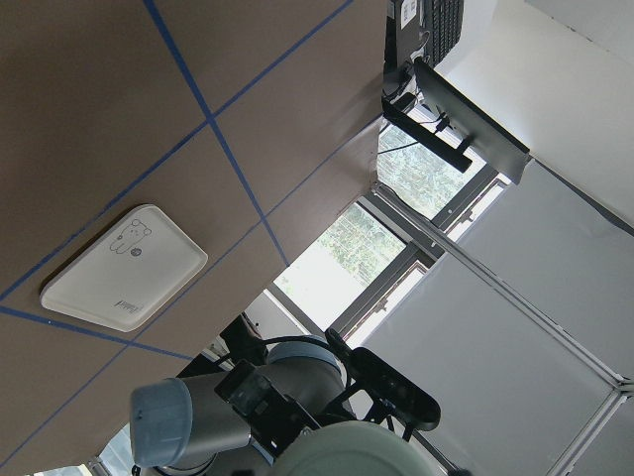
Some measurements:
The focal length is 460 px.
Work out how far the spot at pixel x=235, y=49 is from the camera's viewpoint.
Estimated at 62.8 cm.

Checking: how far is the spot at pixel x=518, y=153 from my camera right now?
Roughly 102.2 cm from the viewpoint.

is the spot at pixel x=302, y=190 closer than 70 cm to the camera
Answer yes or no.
no

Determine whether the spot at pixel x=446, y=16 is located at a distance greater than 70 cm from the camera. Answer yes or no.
yes

